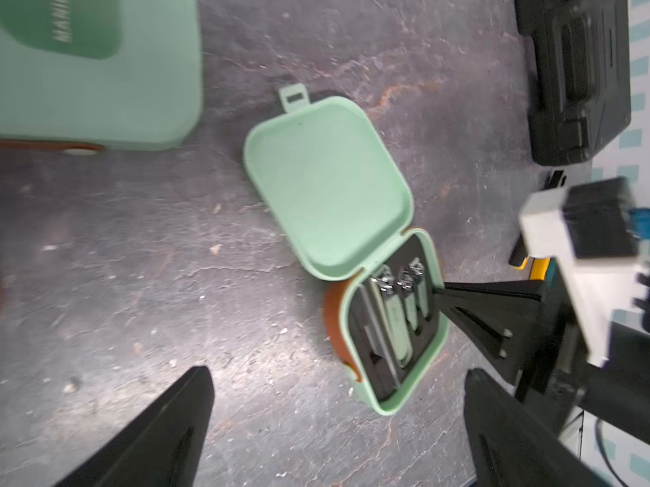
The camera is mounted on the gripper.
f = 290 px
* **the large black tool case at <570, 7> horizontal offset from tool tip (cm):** right by 26.3
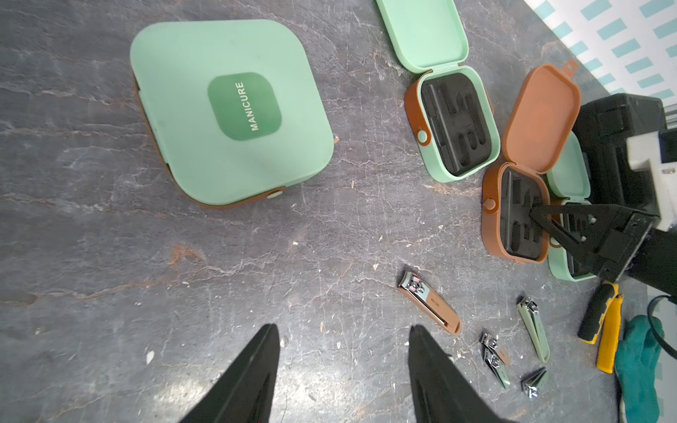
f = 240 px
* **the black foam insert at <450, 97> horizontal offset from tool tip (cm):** right by 11.9
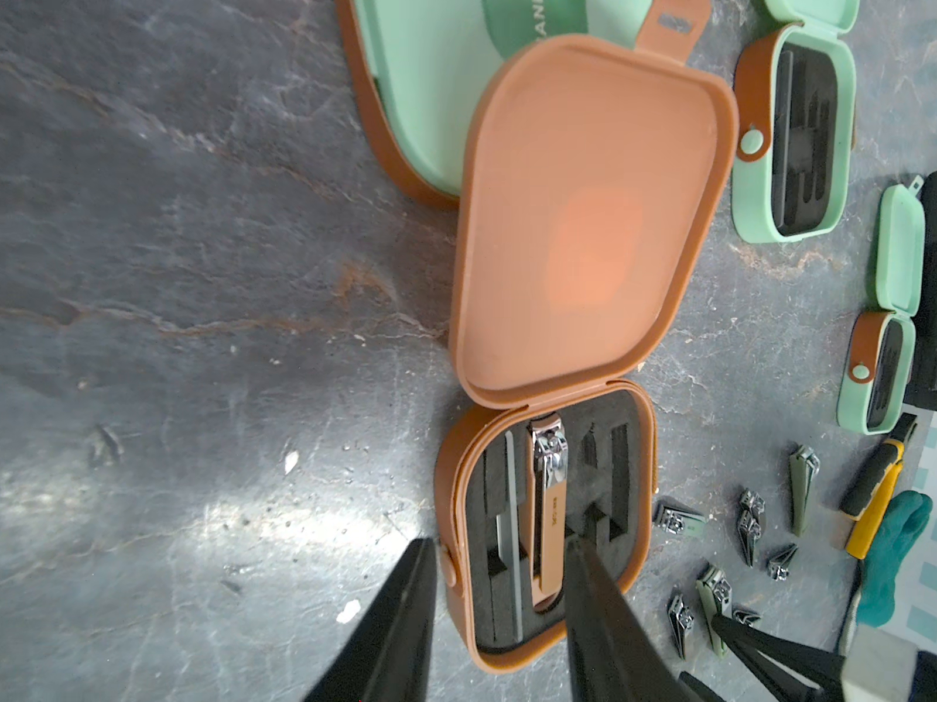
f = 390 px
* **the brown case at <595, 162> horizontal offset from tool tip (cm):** right by 2.8
